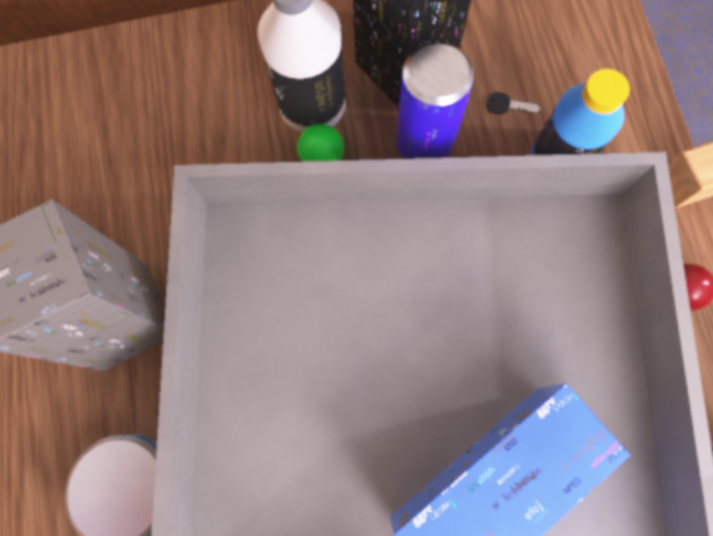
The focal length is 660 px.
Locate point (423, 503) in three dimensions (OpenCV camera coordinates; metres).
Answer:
(0.048, 0.168, 0.482)

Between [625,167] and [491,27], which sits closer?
[625,167]

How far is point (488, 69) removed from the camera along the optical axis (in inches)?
25.05

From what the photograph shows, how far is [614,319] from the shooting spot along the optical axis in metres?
0.578

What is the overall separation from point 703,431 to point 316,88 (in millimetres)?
391

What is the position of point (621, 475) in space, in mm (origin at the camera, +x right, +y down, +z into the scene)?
(214, 167, 550)

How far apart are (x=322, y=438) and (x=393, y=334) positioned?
10.7 cm

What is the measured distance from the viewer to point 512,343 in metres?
0.575

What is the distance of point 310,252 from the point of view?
1.956ft

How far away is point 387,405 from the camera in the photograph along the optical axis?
565 mm

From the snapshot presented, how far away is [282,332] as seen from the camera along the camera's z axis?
1.904 feet

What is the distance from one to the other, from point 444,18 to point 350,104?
0.140 metres

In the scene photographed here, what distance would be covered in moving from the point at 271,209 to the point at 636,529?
1.321ft

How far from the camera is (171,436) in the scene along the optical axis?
0.494 metres

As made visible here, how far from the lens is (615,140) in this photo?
2.025 feet
